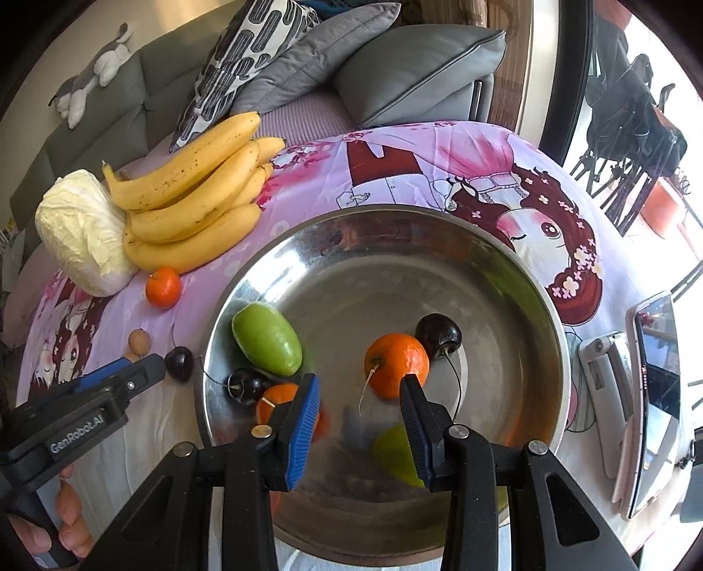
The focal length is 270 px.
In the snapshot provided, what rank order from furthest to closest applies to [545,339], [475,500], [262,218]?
[262,218]
[545,339]
[475,500]

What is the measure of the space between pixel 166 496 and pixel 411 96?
48.4 centimetres

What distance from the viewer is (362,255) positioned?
0.692 feet

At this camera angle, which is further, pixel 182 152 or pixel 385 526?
pixel 182 152

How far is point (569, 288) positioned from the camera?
172mm

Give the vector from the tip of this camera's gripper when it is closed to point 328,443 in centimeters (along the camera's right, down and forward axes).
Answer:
(-1.8, 4.6, 2.3)

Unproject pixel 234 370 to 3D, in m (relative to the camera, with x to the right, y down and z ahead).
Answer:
(-0.080, 0.040, 0.161)

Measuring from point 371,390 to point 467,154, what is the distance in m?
0.295

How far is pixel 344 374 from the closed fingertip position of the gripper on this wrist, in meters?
0.045

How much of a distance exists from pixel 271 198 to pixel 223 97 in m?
0.349

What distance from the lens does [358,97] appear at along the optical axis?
0.345m

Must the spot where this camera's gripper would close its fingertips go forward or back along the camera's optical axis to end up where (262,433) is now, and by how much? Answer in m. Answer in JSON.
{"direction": "back", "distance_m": 0.053}

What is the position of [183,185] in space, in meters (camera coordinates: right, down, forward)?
(-0.168, -0.121, 0.203)

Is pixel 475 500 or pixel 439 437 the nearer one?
pixel 475 500

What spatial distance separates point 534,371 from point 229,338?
20.5 centimetres

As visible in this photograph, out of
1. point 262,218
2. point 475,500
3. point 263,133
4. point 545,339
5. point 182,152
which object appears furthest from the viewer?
point 263,133

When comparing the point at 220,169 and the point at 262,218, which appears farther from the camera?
the point at 262,218

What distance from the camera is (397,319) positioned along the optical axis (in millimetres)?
188

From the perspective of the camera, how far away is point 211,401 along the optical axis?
0.146m

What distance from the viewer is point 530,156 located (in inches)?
10.42

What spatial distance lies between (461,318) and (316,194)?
0.194m

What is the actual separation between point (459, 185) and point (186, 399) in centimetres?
32.3

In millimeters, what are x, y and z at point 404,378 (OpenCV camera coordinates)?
(21, 29, 112)

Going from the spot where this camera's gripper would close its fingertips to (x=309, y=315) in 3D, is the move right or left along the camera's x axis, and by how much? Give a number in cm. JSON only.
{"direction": "left", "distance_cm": 3.6}

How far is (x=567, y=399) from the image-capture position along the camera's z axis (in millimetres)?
113

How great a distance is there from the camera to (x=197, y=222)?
0.704ft

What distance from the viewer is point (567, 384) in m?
0.116
